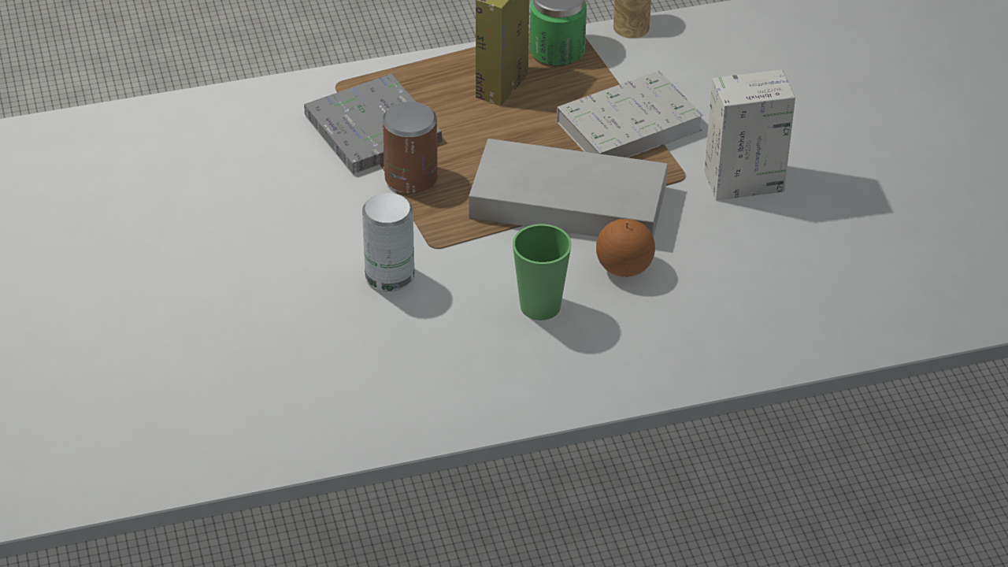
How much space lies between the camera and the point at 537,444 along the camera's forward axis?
2932mm

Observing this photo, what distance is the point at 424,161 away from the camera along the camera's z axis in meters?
3.213

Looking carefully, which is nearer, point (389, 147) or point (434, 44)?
point (389, 147)

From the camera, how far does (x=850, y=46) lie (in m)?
3.503

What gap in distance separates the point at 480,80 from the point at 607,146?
224 mm

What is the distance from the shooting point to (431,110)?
126.33 inches

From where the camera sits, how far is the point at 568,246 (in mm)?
3025

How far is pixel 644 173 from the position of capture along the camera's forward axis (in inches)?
126.84

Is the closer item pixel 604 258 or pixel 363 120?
pixel 604 258

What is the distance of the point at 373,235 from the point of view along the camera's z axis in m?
3.043

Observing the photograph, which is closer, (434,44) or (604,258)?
(604,258)

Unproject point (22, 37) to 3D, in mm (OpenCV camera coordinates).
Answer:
(-924, -472, 4515)

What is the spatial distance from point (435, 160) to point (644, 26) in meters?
0.462

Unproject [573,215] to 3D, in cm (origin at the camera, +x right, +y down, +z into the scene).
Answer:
(9.4, -9.2, 317.1)

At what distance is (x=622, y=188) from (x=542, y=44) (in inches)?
13.31

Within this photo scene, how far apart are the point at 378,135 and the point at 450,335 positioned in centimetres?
39.2

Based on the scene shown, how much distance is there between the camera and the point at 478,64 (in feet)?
11.025
